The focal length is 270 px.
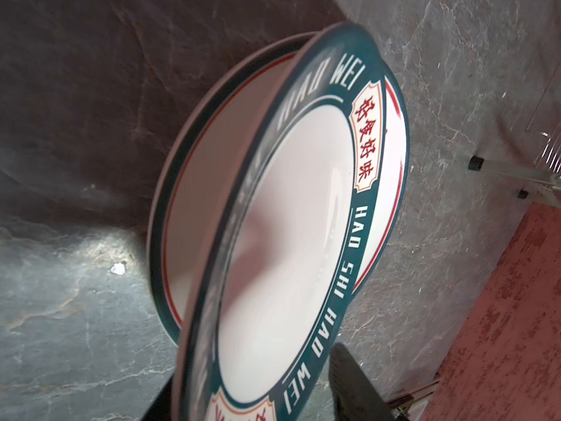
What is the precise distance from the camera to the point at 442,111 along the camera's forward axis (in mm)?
255

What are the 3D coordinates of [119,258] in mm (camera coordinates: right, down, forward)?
(-73, 20, 121)

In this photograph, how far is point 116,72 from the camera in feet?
0.32

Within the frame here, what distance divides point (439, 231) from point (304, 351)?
284mm

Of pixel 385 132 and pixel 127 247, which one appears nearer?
pixel 127 247

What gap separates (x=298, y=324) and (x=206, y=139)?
0.10 m

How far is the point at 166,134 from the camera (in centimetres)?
11.5

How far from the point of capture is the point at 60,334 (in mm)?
117

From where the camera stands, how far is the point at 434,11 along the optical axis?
0.20 meters

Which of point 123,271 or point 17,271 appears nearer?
point 17,271

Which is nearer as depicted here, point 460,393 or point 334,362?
point 334,362

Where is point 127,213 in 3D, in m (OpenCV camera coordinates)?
(-0.067, 0.001, 0.116)

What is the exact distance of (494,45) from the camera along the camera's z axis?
272 mm

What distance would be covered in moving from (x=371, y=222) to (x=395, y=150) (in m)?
0.05

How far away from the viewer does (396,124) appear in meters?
0.17

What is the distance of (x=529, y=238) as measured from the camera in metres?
0.69

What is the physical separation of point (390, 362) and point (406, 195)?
11.21 inches
